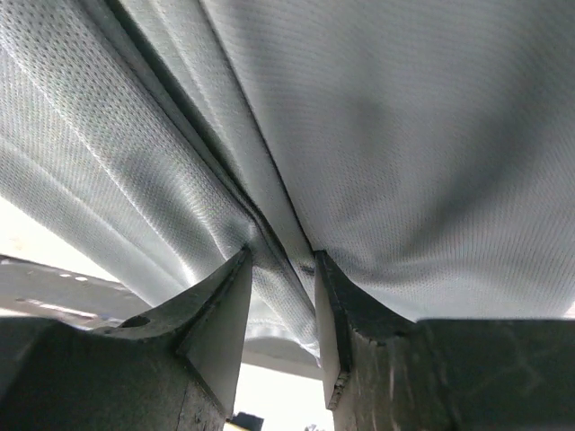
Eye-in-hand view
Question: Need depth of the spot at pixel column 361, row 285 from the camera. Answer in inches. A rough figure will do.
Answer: 6 inches

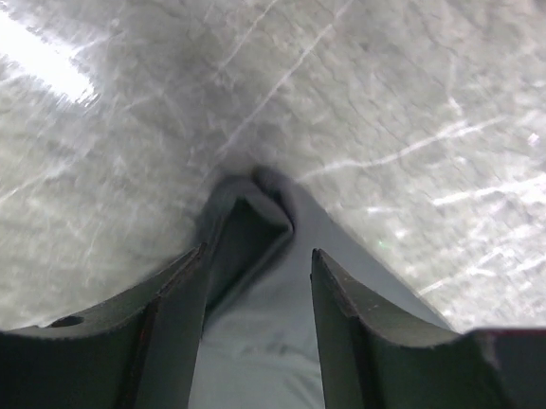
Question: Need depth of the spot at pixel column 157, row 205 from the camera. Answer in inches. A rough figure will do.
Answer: 7 inches

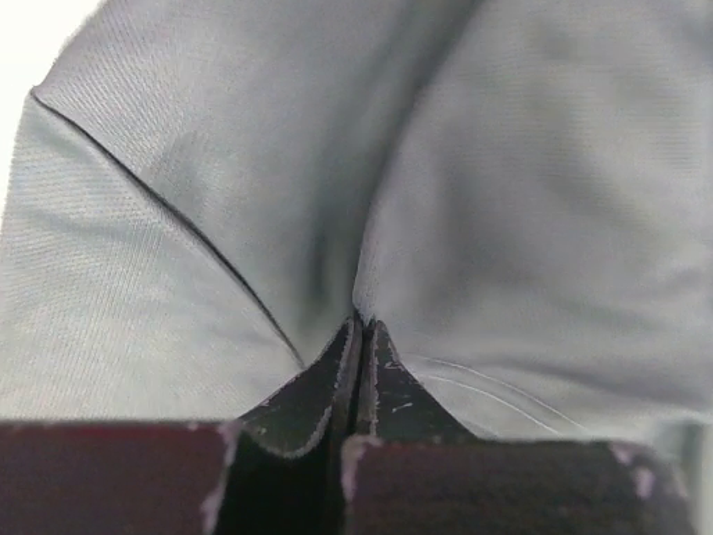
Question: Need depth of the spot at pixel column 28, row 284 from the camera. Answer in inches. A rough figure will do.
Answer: 6 inches

